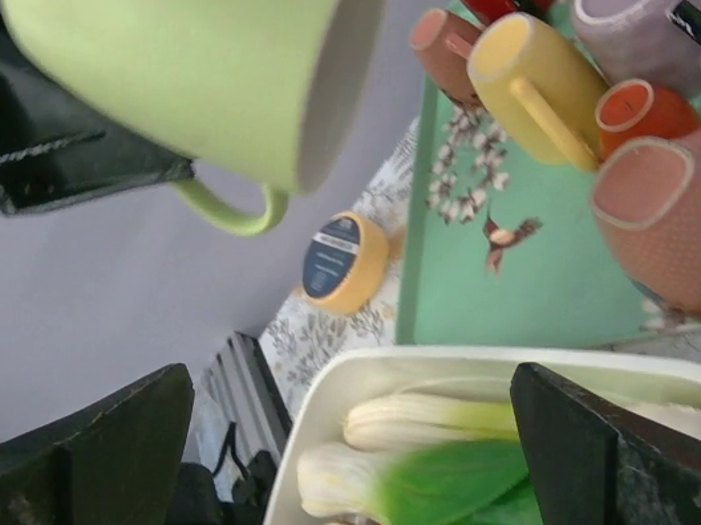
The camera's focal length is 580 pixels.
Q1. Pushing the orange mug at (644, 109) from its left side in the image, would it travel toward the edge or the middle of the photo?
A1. the edge

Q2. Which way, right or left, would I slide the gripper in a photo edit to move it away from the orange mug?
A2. left

